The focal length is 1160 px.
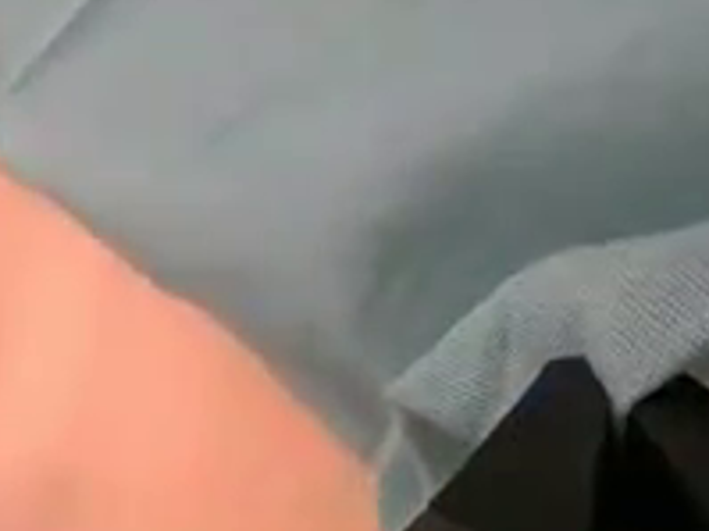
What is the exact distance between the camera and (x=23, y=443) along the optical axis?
242mm

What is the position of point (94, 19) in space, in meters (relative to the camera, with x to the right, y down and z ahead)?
(-0.052, -0.050, 0.242)

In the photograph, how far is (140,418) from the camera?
226 millimetres

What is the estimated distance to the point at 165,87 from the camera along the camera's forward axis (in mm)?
224

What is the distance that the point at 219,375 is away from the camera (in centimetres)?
21.7

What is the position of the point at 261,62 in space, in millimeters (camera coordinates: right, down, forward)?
(-16, -38, 215)

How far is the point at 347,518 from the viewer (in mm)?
196

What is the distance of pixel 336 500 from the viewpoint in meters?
0.198

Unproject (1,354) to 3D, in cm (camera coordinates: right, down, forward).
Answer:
(-7.2, 1.8, 25.0)

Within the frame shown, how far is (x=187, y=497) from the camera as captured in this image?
0.216 metres

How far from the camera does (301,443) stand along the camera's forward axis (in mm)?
204

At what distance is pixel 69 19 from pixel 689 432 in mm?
192

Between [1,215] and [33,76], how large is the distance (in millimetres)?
32

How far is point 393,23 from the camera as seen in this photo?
0.665ft
